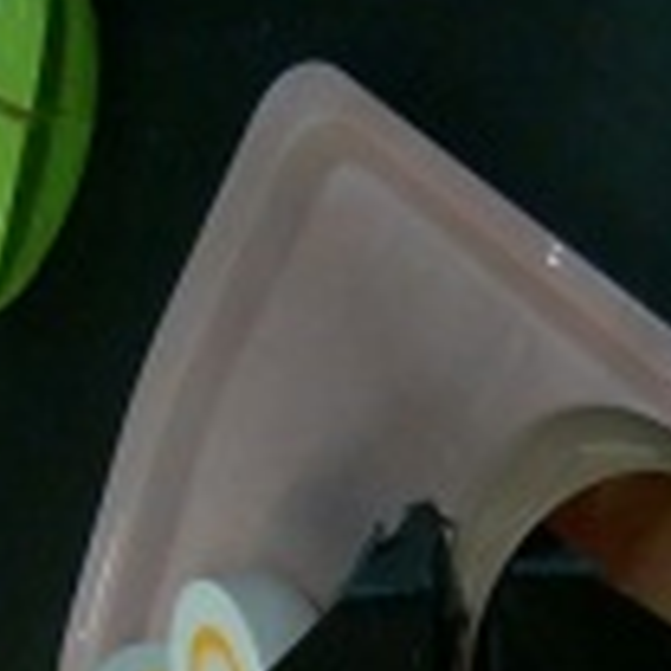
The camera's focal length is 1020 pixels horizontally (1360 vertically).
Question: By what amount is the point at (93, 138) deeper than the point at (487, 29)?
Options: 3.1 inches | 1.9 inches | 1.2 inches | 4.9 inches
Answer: 3.1 inches

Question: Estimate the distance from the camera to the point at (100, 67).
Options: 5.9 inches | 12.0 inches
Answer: 12.0 inches

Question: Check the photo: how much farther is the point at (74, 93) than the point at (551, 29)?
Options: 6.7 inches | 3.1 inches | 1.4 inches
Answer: 3.1 inches

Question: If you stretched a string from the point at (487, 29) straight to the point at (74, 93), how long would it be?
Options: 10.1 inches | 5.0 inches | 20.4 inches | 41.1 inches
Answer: 5.0 inches

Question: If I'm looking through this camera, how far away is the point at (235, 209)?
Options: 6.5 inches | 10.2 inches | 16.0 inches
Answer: 10.2 inches

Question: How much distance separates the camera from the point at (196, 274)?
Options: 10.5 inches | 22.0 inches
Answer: 10.5 inches

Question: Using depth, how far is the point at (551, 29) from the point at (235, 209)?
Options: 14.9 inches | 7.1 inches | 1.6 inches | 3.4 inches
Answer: 3.4 inches

